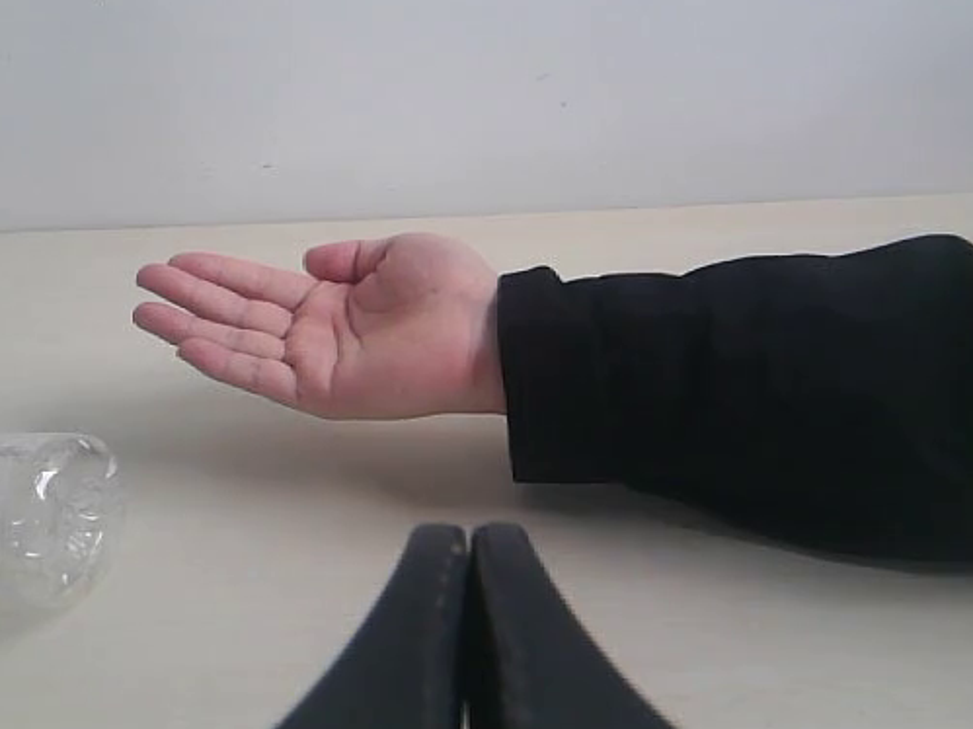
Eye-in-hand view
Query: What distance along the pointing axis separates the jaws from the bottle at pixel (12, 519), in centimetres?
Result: 20.1 cm.
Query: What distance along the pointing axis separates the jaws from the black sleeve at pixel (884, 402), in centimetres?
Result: 19.8 cm.
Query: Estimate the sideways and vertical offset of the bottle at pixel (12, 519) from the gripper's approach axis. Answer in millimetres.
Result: Left: 160 mm, down: 112 mm.
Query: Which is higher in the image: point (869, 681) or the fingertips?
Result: The fingertips.
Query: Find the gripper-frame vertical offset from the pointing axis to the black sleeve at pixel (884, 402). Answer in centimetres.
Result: Down: 6.6 cm.
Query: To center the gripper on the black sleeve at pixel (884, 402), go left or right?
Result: Right.
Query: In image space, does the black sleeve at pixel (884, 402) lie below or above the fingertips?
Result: Above.
